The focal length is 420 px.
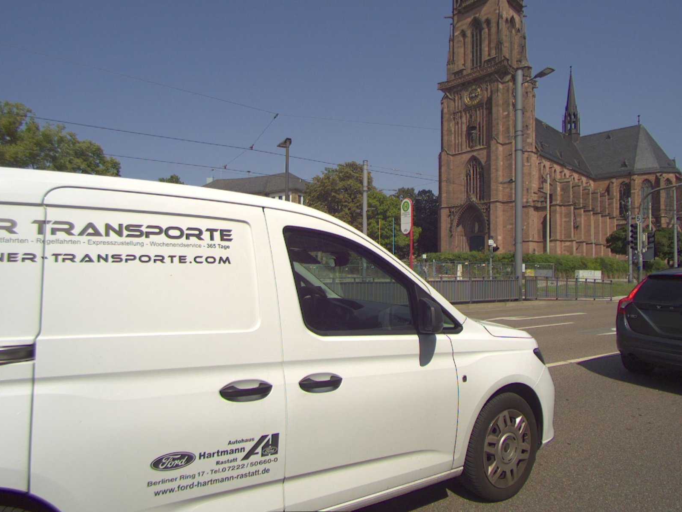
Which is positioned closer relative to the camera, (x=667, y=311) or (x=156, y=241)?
(x=156, y=241)

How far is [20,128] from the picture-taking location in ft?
4.81

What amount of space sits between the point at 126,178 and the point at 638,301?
6.14 metres

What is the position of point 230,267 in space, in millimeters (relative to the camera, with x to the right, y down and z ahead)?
(-482, 47, 1802)

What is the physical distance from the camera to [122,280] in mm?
1524

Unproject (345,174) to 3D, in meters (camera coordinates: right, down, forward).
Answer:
(0.73, -13.29, 71.91)

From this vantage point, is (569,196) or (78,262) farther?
(569,196)

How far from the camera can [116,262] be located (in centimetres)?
161

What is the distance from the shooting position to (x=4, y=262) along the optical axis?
4.63ft

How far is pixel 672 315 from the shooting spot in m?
5.28

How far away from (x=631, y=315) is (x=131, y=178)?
6.13 meters

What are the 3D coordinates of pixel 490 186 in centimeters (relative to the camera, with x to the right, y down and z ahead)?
(2357, -1057, 6797)

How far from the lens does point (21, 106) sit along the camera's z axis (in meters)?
1.46

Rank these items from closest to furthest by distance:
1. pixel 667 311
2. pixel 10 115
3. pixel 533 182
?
pixel 10 115, pixel 667 311, pixel 533 182

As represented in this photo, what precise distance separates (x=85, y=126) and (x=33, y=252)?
0.51 metres

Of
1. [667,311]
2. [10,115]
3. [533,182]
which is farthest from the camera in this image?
[533,182]

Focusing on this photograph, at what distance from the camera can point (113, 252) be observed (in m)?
1.56

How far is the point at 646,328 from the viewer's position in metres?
5.48

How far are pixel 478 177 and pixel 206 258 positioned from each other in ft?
246

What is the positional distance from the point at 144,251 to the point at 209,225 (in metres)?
0.28

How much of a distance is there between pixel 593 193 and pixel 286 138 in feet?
309

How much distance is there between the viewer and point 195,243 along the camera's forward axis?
1.75m

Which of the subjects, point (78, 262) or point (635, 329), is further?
point (635, 329)
